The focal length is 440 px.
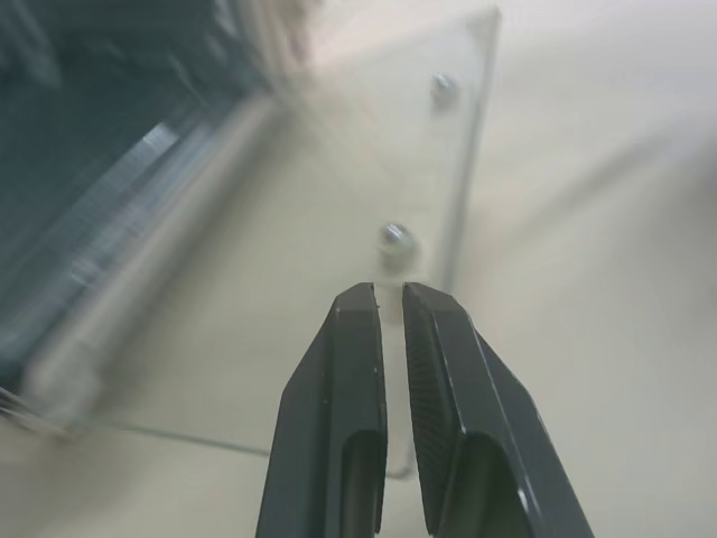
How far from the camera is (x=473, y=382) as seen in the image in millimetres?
64

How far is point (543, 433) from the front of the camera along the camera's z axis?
0.061 m

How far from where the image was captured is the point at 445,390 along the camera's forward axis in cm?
6.3

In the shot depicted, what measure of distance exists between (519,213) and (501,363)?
0.172 meters

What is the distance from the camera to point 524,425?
61 mm

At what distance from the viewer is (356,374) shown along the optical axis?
6.5 cm

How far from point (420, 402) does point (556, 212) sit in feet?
0.607

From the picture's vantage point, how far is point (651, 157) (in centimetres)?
24.5

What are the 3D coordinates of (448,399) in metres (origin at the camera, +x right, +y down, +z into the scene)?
(0.013, 0.018, 0.062)

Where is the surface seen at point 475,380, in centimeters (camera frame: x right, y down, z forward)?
(1.7, 1.6, 6.5)

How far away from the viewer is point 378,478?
0.201 feet

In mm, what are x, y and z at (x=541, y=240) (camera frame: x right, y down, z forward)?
(89, -15, 213)

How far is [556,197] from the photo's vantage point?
0.232 meters

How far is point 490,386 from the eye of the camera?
64mm
